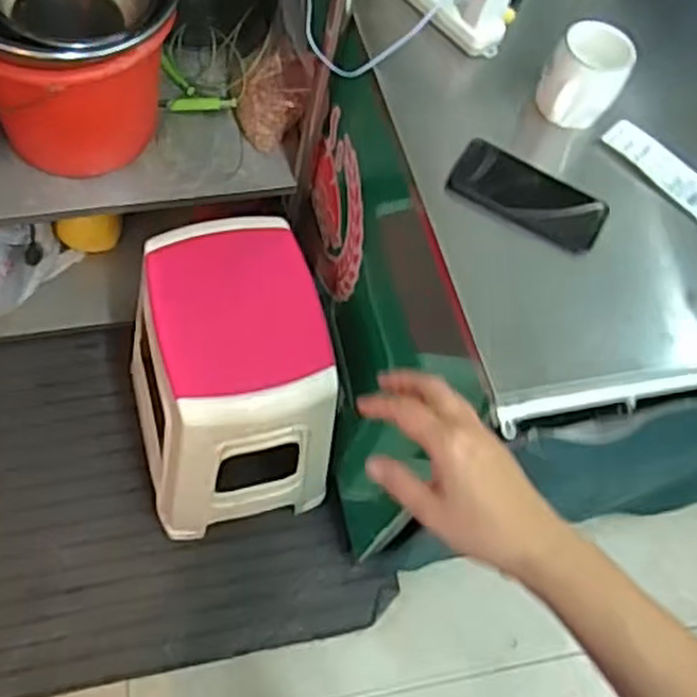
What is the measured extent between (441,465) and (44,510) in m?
1.160

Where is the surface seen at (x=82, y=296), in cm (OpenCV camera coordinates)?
(-53.9, -10.4, 155.0)

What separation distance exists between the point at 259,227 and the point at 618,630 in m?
0.848

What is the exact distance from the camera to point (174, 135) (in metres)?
1.280

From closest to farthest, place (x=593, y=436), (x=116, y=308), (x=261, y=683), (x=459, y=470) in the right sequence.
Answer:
(x=459, y=470)
(x=593, y=436)
(x=261, y=683)
(x=116, y=308)

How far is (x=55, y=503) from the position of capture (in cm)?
146.5

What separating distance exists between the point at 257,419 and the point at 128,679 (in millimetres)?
569

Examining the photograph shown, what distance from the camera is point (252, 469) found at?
1.242 meters

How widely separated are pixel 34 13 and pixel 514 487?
1.013 meters

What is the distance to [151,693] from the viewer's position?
1.349m

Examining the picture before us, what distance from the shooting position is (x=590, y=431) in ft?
2.895

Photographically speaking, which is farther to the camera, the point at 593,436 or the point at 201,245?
the point at 201,245

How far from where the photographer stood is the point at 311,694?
1.414 m

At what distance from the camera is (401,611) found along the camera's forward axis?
4.835 feet

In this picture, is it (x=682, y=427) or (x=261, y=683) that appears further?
(x=261, y=683)

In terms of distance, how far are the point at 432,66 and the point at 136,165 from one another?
50.7cm

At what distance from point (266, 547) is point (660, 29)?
4.216 ft

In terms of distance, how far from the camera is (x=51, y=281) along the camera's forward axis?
5.022 ft

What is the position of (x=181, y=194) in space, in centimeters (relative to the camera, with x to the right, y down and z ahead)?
(-27.0, -24.8, 123.6)

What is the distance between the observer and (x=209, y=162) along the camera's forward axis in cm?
123.0

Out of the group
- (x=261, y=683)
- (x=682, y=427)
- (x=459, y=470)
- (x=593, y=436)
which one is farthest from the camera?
(x=261, y=683)

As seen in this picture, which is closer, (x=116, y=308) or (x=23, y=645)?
(x=23, y=645)

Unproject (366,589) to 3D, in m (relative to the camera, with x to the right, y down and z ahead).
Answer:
(0.024, 0.418, 1.469)
